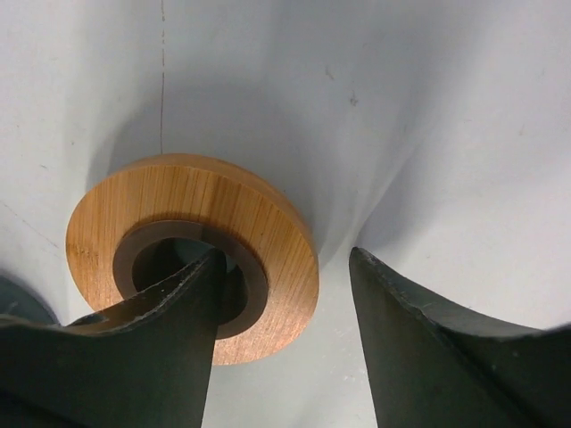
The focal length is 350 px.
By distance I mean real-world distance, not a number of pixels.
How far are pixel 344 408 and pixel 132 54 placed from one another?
21.6 cm

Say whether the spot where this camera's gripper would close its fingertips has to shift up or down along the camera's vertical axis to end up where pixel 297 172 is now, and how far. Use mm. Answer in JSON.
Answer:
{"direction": "up", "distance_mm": 34}

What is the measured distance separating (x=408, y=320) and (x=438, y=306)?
0.015 meters

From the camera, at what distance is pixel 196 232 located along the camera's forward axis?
0.407ft

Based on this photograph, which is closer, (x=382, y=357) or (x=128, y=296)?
(x=382, y=357)

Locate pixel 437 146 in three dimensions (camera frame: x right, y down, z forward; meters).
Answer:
(0.054, -0.025, 0.127)

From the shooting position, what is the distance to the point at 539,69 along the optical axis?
0.112m

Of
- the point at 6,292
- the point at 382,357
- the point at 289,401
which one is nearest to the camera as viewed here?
the point at 382,357

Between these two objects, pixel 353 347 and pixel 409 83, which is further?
pixel 353 347

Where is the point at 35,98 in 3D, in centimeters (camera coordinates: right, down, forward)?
(-9.4, -4.4, 12.8)

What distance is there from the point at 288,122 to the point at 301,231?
40 mm

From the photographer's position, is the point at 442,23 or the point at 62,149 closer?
the point at 442,23

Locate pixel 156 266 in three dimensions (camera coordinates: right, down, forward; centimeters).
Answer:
(-5.7, 2.1, 14.8)

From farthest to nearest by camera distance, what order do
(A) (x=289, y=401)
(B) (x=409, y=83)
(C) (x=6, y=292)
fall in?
(A) (x=289, y=401), (C) (x=6, y=292), (B) (x=409, y=83)

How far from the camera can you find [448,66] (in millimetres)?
113

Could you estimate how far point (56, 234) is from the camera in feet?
0.524

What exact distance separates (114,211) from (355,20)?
0.339ft

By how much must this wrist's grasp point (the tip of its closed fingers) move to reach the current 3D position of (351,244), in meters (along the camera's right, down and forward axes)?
(0.028, -0.004, 0.001)

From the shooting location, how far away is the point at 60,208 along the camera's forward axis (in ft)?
0.498

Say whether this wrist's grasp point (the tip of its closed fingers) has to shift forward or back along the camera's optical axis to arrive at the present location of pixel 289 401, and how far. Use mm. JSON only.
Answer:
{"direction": "forward", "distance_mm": 62}

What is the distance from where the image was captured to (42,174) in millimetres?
144

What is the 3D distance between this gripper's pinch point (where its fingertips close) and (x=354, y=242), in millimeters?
30

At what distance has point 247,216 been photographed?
0.121 metres

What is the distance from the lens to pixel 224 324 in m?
0.147

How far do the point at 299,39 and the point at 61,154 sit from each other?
10.4 centimetres

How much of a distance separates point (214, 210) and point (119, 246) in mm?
42

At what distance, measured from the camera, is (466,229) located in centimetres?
14.4
